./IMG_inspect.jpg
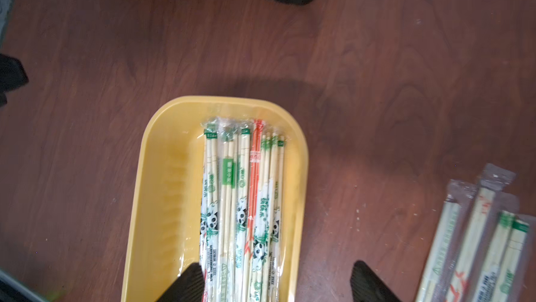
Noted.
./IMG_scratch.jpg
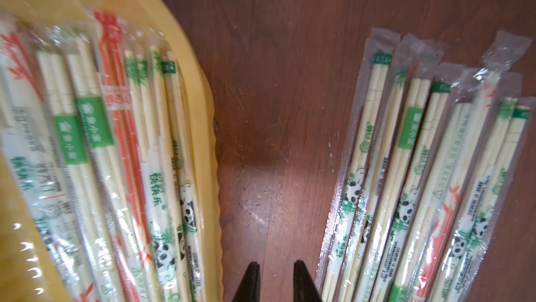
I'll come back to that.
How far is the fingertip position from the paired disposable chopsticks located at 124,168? The fingertips are 10.7 centimetres from the paired disposable chopsticks located at 124,168.
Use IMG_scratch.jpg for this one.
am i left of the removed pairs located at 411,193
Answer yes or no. yes
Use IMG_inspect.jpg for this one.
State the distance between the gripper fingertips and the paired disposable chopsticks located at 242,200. Estimated at 13.0 centimetres.
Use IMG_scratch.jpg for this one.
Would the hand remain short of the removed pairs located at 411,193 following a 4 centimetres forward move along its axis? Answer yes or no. yes
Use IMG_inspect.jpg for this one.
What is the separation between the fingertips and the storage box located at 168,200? The storage box located at 168,200 is 18.9 centimetres away.
